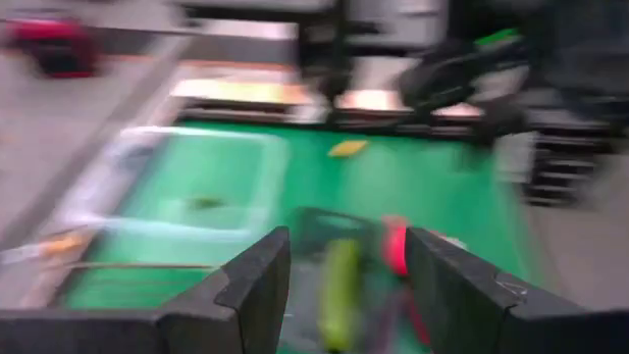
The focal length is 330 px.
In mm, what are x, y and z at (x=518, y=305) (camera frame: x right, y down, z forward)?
(37, 23, 58)

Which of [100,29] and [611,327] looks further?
[100,29]

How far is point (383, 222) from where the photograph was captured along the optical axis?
0.576 m

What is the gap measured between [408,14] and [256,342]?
1133 mm

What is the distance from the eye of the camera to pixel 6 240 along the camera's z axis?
5.263 feet

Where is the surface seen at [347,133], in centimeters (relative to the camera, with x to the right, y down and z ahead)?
(7.3, -9.8, 74.2)

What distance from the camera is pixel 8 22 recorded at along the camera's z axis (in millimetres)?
2353

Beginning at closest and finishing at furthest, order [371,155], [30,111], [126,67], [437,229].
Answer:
1. [437,229]
2. [371,155]
3. [30,111]
4. [126,67]

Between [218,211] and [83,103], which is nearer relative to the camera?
[218,211]

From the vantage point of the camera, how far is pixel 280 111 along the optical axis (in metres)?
0.795

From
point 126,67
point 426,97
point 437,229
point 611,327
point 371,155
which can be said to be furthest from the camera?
point 126,67

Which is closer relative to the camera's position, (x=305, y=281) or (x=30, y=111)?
(x=305, y=281)

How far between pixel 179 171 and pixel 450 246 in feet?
1.971

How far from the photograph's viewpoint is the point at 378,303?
0.466 metres

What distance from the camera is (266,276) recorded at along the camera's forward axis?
75 millimetres

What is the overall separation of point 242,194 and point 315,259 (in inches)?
7.66

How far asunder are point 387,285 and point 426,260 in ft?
1.407

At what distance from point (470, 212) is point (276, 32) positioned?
2957mm

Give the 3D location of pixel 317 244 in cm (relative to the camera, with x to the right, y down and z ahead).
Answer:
(0.5, 11.0, 53.7)

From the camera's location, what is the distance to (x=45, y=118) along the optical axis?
89.20 inches

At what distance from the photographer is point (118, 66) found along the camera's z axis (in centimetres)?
272.0

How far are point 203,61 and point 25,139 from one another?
1.332 meters

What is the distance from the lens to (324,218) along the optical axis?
1.676 ft
